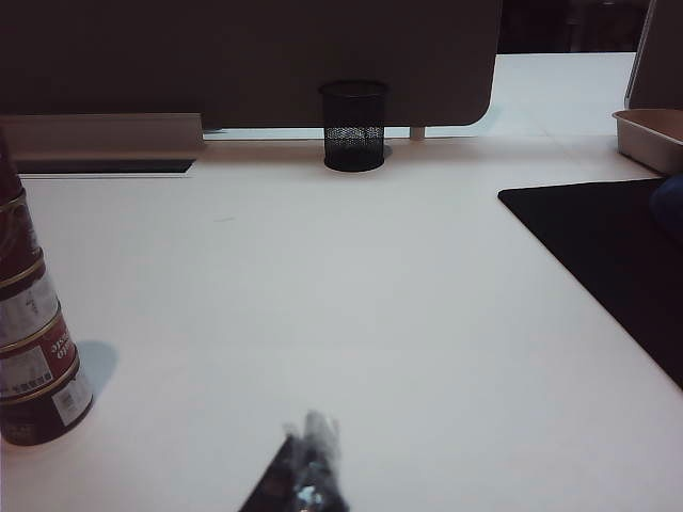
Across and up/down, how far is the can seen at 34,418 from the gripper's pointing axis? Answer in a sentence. Aligning the claw with the can seen at 34,418 in the gripper frame takes 17.1 cm to the left and 14.1 cm down.
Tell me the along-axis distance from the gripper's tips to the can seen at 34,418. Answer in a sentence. The gripper's remaining advance to be level with the can seen at 34,418 is 12.0 cm.
